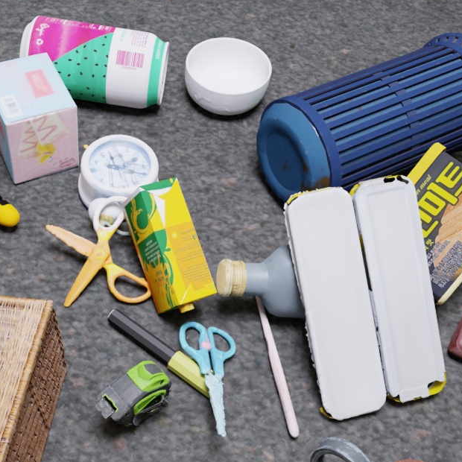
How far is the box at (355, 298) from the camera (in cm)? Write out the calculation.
Edges: (338, 187), (378, 410)
True size parallel to the image plane ≈ 20.6 cm
Apparent size = √((378 - 338)² + (410 - 187)²) = 227 px
Focal length ≈ 680 px
Depth = focal length · true size / apparent size = 680 · 20.6 / 227 = 61.7 cm
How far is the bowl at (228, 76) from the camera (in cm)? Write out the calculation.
Edges: (184, 74), (271, 74)
True size parallel to the image plane ≈ 10.7 cm
Apparent size = 271 - 184 = 87 px
Depth = focal length · true size / apparent size = 680 · 10.7 / 87 = 83.6 cm
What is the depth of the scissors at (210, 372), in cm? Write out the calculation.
Edges: (180, 326), (226, 435)
True size parallel to the image plane ≈ 10.6 cm
Apparent size = √((226 - 180)² + (435 - 326)²) = 118 px
Depth = focal length · true size / apparent size = 680 · 10.6 / 118 = 61.1 cm
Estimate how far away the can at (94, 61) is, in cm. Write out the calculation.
Edges: (20, 49), (167, 71)
True size parallel to the image plane ≈ 17.7 cm
Apparent size = √((167 - 20)² + (71 - 49)²) = 149 px
Depth = focal length · true size / apparent size = 680 · 17.7 / 149 = 80.8 cm
